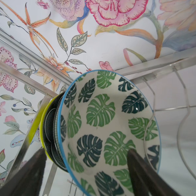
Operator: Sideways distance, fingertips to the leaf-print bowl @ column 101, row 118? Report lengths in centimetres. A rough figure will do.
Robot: right: 3
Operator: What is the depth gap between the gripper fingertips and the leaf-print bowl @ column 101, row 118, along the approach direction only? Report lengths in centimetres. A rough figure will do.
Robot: 6
